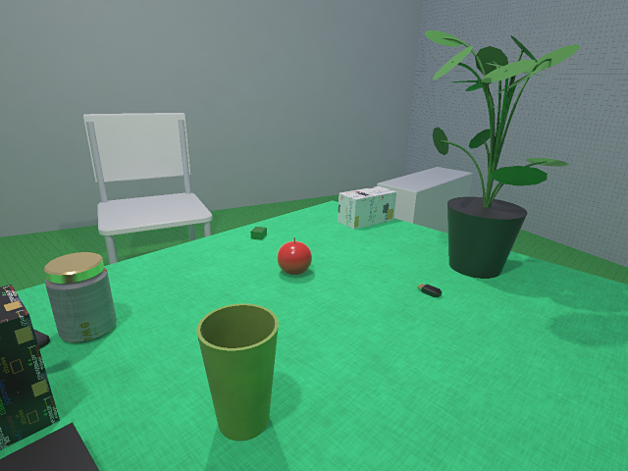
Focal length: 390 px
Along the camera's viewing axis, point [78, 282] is 0.463 meters out.
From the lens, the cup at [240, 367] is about 0.322 meters away.
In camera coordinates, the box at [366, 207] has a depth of 0.888 meters.
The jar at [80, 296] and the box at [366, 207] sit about 0.595 meters from each other.
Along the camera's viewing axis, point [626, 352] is 0.496 meters out.
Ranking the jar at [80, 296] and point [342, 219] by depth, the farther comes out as point [342, 219].
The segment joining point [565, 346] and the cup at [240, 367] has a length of 0.428 meters.
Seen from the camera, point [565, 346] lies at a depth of 0.505 meters.
